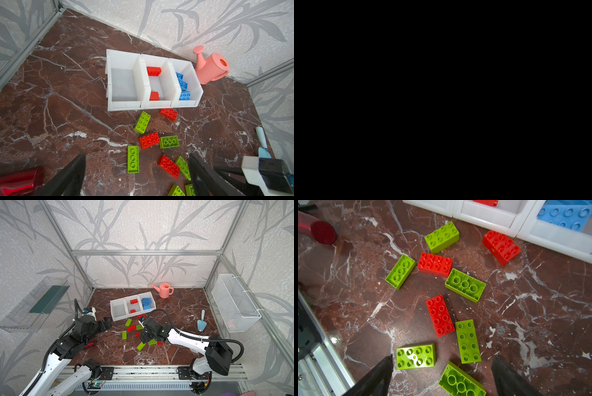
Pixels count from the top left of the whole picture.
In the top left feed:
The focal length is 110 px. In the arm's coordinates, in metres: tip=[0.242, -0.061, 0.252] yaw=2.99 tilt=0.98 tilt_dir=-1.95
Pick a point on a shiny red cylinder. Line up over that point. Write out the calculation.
Shiny red cylinder: at (11, 181)
Going straight down, the gripper lands at: (106, 159)
Offset right in the picture ≈ -0.172 m
Offset up in the picture ≈ -0.031 m
Picture right, in the arm's axes = (cos(yaw), sin(yaw)) = (cos(2.99), sin(2.99)) = (-0.989, 0.151)
Picture up, in the arm's axes = (-sin(yaw), cos(yaw)) = (-0.151, -0.989)
Move = offset right · picture right + offset up · picture up = -0.172 · (-0.989, 0.151) + (-0.031) · (-0.151, -0.989) = (0.175, 0.005) m
New position = tip + move = (0.242, -0.061) + (0.175, 0.005) = (0.417, -0.056) m
Length of the move = √(0.175² + 0.005²) = 0.175 m
Lined up before the move (within 0.02 m)? 0.175 ≥ 0.02, so no
